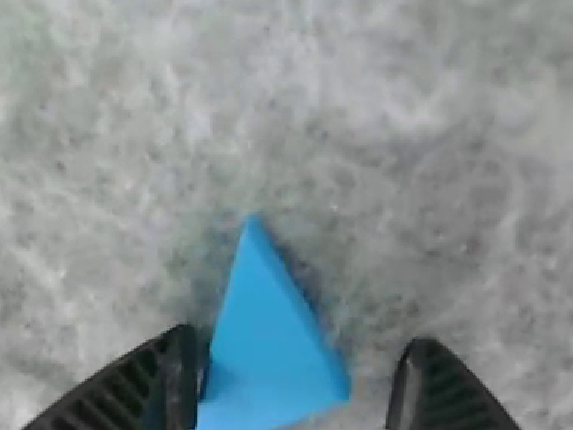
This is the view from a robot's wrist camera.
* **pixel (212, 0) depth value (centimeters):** 9.6
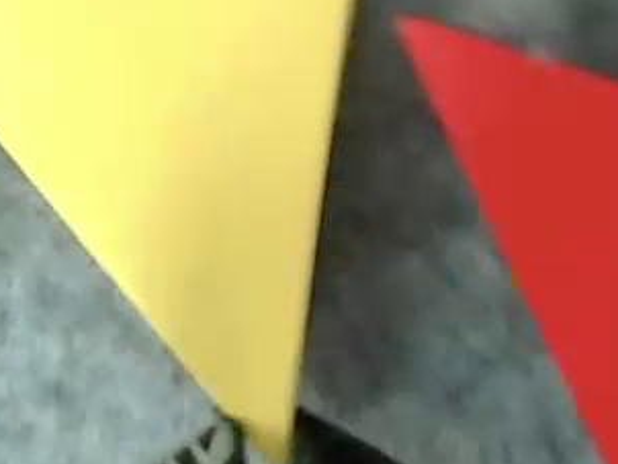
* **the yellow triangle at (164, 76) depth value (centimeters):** 11.5
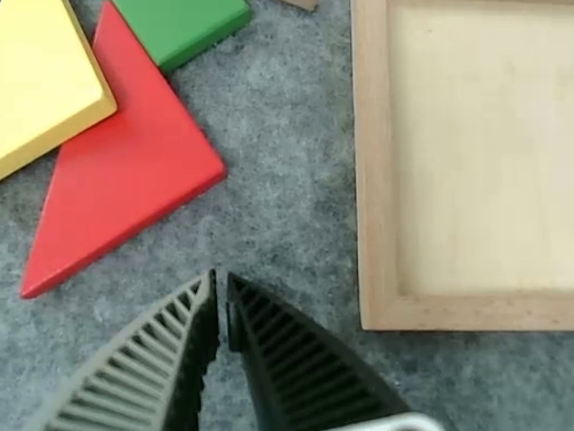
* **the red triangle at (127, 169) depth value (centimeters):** 14.4
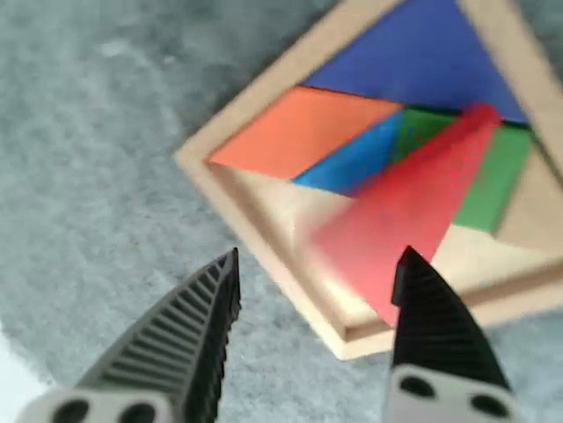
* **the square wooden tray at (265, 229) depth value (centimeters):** 17.6
